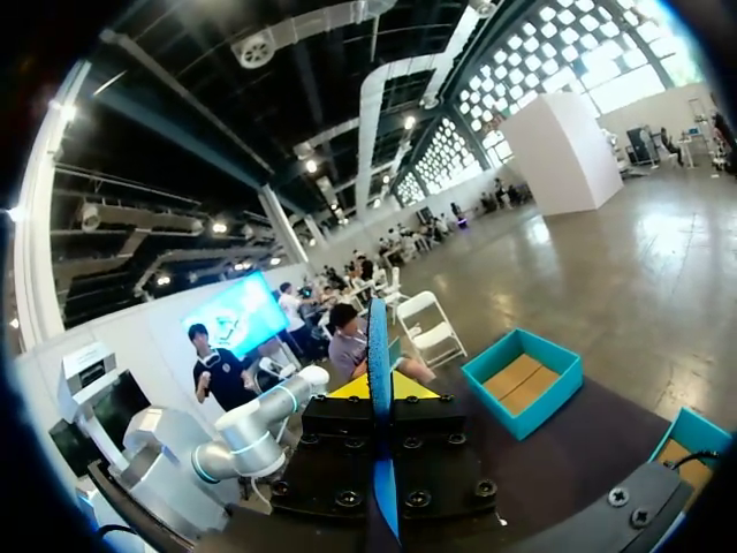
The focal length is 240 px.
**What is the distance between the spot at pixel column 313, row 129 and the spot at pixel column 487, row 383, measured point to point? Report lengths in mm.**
About 6597 millimetres.

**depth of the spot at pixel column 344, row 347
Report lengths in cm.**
About 185.5 centimetres.

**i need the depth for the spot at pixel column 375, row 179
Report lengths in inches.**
About 313.6 inches.

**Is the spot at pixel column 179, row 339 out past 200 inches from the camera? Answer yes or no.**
No.

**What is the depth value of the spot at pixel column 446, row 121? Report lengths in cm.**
About 687.5 centimetres.

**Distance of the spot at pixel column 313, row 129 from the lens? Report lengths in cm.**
About 522.1 centimetres.

